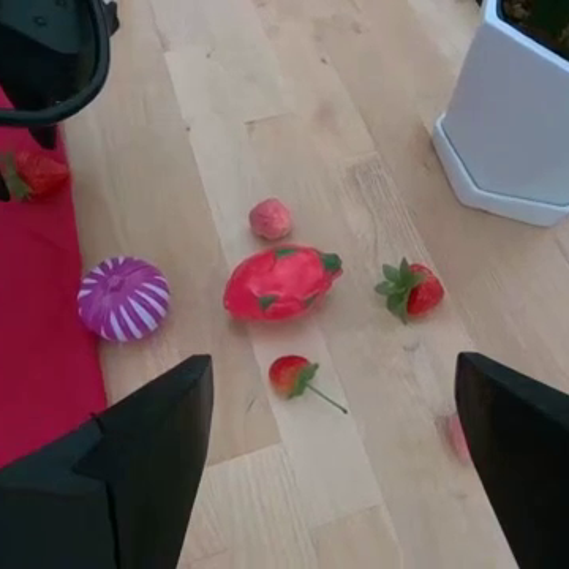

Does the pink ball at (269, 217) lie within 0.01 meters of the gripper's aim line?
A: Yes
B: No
B: No
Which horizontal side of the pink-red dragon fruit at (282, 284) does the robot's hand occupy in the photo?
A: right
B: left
A: right
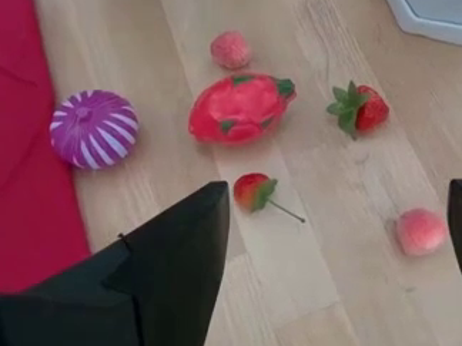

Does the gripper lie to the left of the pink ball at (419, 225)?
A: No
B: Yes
B: Yes
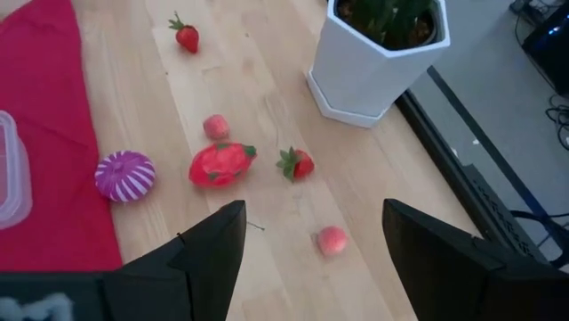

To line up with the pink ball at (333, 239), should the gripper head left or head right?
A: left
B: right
B: right
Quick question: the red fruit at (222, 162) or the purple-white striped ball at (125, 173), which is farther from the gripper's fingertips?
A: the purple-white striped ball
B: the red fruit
A: the purple-white striped ball
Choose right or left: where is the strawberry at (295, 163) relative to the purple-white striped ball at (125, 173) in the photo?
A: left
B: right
B: right
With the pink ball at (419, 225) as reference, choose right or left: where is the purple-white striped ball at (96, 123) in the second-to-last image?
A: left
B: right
A: left
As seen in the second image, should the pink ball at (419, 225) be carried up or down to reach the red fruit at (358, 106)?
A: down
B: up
B: up
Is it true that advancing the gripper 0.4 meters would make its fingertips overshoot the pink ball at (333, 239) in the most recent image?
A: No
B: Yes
B: Yes
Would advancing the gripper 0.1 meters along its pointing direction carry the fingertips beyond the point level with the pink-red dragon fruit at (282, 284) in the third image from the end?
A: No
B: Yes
A: No
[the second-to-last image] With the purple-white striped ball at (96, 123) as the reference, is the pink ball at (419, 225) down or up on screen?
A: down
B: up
A: down
